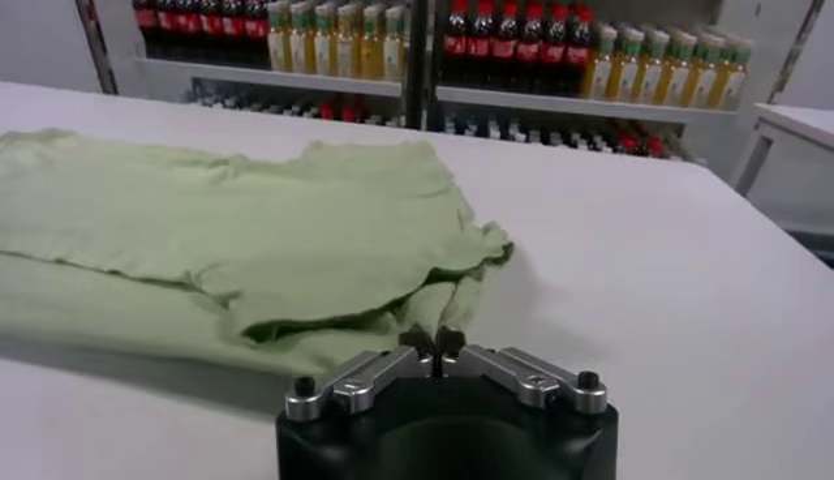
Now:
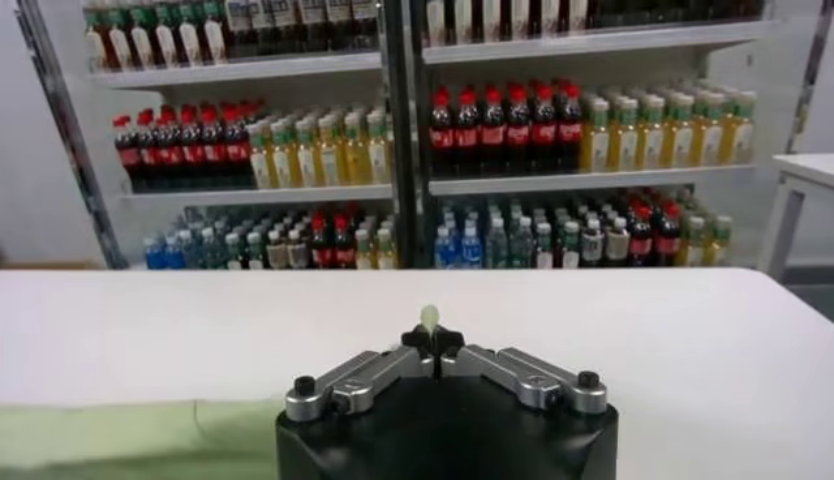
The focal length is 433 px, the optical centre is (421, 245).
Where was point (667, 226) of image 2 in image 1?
hidden
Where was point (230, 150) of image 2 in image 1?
[248, 26]
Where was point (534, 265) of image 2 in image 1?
hidden
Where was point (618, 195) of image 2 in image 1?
[610, 129]
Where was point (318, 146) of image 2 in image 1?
[335, 36]
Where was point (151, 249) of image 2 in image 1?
hidden
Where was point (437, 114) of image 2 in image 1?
[453, 19]
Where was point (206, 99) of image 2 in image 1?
out of view
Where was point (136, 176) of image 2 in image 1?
[151, 40]
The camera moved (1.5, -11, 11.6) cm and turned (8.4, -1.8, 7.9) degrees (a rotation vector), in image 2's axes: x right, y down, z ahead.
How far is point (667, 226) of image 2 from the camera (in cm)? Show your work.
In image 1: hidden, so can't triangulate
Estimated depth ≈ 123.3 cm
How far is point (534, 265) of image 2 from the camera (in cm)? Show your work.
In image 1: hidden, so can't triangulate
Estimated depth ≈ 132.0 cm
